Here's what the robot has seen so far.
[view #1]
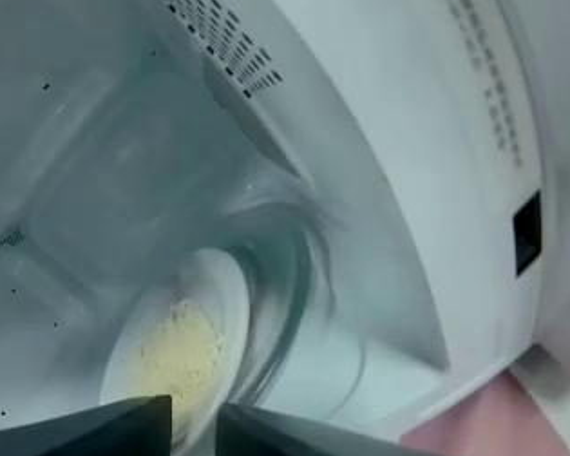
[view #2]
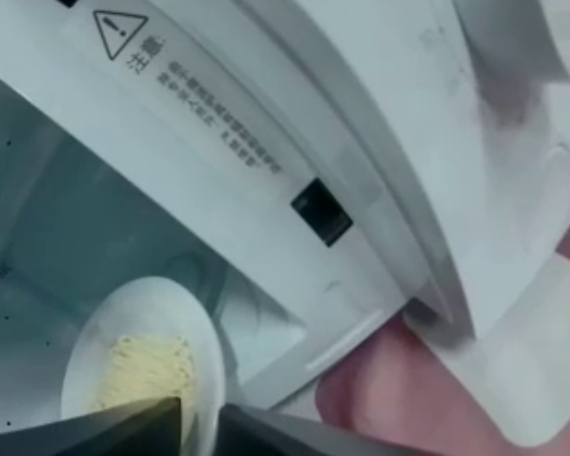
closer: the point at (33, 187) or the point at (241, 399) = The point at (241, 399).
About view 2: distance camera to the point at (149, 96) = 59 millimetres.
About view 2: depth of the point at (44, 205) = 243 millimetres.
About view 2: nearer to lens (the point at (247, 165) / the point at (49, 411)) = The point at (247, 165).
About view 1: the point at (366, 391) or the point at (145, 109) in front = The point at (366, 391).
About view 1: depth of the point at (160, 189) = 267 millimetres.
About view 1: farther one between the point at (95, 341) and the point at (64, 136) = The point at (95, 341).
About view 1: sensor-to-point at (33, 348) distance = 183 millimetres.
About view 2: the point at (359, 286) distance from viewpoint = 106 millimetres.
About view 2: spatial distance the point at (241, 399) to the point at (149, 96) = 124 millimetres.
